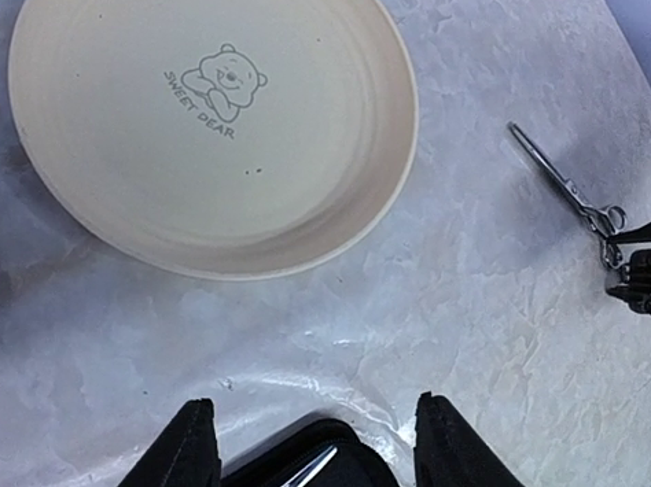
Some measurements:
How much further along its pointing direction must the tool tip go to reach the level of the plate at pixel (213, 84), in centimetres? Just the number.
16.6
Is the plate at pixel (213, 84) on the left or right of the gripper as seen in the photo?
left
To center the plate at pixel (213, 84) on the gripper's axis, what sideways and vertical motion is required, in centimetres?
4.8 to the left; 2.8 up
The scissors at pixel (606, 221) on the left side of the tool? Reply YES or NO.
NO
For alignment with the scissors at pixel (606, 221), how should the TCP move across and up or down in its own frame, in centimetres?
24.0 to the right; 9.4 down
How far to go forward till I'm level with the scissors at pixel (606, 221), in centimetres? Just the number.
23.0
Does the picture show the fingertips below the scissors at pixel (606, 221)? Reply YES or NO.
YES
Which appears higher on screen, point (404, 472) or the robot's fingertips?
the robot's fingertips
